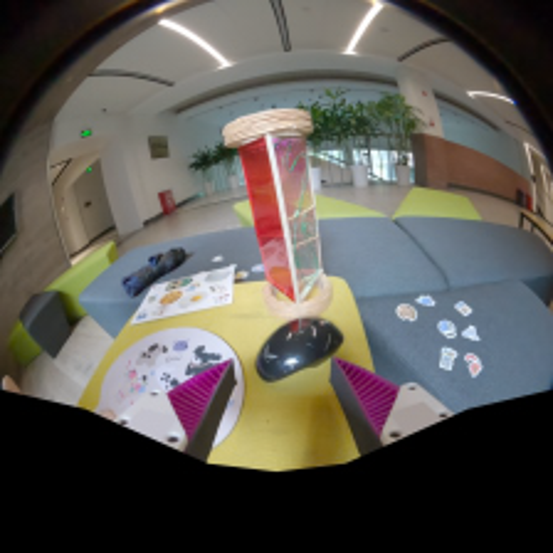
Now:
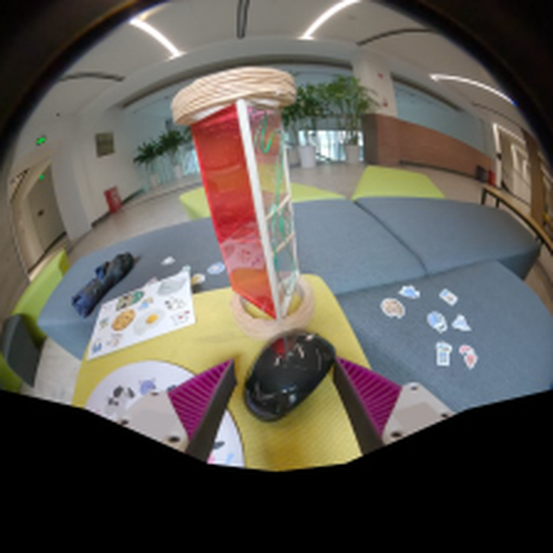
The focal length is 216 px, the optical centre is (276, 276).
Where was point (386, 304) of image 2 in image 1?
[401, 309]
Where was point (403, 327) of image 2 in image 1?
[413, 330]
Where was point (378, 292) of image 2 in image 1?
[397, 299]
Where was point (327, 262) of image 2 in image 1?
[356, 270]
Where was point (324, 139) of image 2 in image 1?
[377, 159]
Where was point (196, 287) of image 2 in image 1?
[238, 280]
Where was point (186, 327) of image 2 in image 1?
[224, 305]
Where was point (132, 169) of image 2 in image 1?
[187, 174]
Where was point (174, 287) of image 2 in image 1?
[219, 277]
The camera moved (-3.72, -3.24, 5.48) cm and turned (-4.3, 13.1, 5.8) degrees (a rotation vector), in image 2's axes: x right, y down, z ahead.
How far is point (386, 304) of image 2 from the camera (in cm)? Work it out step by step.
Match in image 1: (401, 309)
Lens distortion: too large to triangulate
Depth ≈ 31.6 cm
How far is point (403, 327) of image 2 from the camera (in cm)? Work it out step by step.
Match in image 1: (413, 330)
Lens distortion: too large to triangulate
Depth ≈ 27.6 cm
